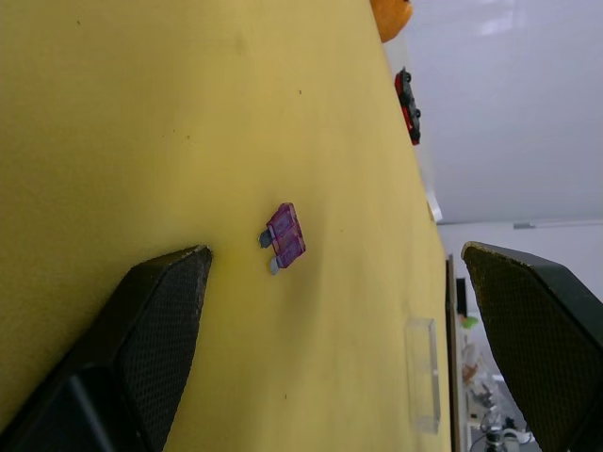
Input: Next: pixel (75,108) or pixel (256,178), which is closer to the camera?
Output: pixel (75,108)
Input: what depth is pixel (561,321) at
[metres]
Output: 0.062 m
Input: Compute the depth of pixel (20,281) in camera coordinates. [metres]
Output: 0.061 m
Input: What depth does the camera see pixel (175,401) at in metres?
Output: 0.072 m
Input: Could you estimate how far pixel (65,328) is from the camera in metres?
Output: 0.066 m
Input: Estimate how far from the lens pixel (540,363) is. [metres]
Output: 0.066 m
